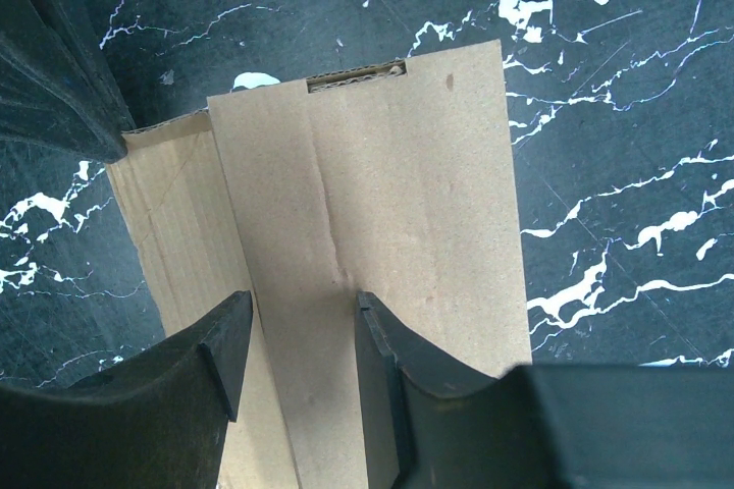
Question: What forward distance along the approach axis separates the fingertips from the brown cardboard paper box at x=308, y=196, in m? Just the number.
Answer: 0.020

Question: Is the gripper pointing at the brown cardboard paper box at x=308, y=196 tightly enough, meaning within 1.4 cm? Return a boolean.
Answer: false

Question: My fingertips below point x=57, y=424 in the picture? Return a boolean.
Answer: false

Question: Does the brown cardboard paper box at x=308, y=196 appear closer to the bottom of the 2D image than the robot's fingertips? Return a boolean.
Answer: false

